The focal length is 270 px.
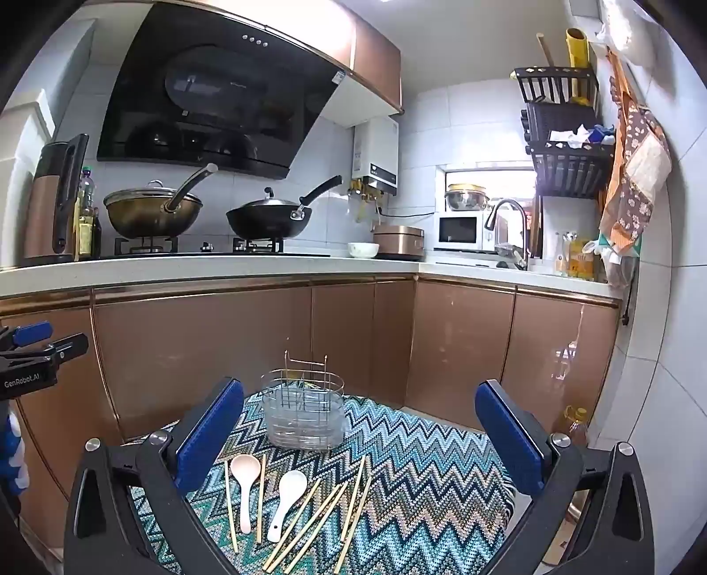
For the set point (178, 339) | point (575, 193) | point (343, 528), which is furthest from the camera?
point (575, 193)

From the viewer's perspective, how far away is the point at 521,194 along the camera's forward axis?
1.331 meters

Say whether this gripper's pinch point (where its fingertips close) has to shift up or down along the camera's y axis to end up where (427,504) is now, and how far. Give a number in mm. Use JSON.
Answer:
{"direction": "down", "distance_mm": 264}

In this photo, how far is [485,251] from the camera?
4.778 feet

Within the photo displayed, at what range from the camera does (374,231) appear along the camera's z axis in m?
1.677

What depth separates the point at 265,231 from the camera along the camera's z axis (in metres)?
0.862

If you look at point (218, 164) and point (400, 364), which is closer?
point (218, 164)

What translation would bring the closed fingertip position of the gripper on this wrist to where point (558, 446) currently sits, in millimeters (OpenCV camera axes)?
(61, 9, -70)

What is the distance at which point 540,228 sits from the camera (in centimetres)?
125.4

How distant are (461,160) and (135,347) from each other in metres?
1.878

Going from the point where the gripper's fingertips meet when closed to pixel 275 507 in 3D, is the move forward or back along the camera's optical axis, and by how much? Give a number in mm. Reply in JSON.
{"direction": "forward", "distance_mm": 164}

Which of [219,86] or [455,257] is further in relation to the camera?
[455,257]

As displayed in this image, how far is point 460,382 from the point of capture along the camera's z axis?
111.0cm

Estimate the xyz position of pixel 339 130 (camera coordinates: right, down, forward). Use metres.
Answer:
(-0.124, -1.055, 1.443)

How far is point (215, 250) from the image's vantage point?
3.408 feet

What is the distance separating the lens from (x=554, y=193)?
113.3 cm

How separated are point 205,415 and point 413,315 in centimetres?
119.1

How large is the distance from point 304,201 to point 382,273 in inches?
15.02

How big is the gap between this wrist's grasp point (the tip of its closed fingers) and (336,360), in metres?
0.757

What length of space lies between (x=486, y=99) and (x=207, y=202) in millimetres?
1808

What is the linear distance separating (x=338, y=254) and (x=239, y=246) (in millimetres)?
719

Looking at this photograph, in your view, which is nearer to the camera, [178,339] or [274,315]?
[178,339]

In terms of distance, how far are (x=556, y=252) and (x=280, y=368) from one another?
1470mm

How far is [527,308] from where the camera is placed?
2.959 feet

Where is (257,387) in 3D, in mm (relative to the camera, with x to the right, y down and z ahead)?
(-262, 220, 643)

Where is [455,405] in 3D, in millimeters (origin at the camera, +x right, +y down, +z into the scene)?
(439, 473, 1127)

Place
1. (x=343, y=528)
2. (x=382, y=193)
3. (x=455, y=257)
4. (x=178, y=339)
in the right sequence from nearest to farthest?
(x=343, y=528) < (x=178, y=339) < (x=455, y=257) < (x=382, y=193)
